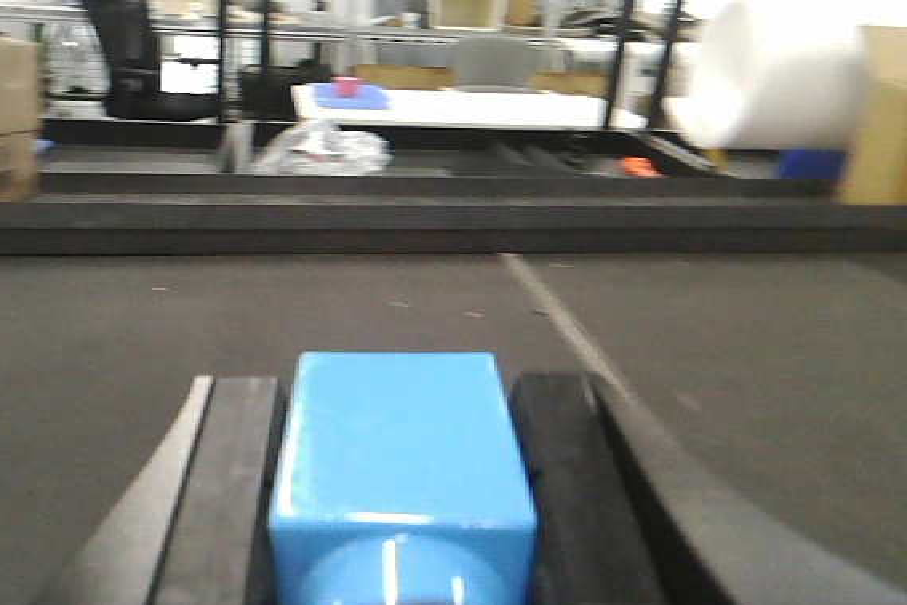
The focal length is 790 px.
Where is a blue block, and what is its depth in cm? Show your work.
Position in the image: (403, 508)
Edge pixels: (274, 489), (528, 489)
Span in pixels = 528 − 274 = 254 px
True span ≈ 2.8 cm
Distance from the camera = focal length × true span ÷ span in pixels = 790 × 2.8 ÷ 254 = 8.7 cm
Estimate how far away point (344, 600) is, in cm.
7.9
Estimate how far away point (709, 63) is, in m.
1.73
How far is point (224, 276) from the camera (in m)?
1.02
